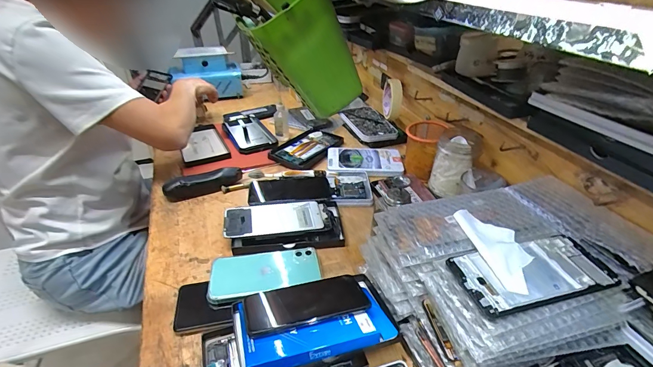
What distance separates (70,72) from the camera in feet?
1.700

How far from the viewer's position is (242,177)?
662 mm

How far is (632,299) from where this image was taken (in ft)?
1.129

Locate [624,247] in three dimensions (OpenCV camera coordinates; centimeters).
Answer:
(30.2, 6.5, 34.9)

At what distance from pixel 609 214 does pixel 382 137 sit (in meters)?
0.463

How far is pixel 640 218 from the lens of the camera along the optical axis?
0.400m

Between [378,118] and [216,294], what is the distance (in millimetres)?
582

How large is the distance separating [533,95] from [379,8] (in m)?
0.520

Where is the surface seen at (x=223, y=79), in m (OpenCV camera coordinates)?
(-0.286, -0.290, 0.956)

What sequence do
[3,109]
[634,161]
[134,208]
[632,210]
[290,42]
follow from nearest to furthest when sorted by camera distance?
[290,42], [634,161], [632,210], [3,109], [134,208]

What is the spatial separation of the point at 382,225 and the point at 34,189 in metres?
0.609

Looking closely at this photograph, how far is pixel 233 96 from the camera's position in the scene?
1.010 meters

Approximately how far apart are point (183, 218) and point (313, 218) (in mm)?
222

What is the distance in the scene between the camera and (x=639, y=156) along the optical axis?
0.320 meters

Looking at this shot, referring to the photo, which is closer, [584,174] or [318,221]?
[584,174]

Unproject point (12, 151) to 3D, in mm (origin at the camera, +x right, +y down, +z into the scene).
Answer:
(-522, -54, 572)

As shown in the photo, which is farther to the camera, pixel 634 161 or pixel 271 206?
pixel 271 206

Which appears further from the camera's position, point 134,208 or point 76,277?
point 134,208

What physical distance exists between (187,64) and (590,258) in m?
0.951

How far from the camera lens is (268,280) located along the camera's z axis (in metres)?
0.465

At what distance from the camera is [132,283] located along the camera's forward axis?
692 millimetres

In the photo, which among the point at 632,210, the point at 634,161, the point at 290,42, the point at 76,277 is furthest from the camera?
the point at 76,277

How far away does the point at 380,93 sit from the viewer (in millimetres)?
914
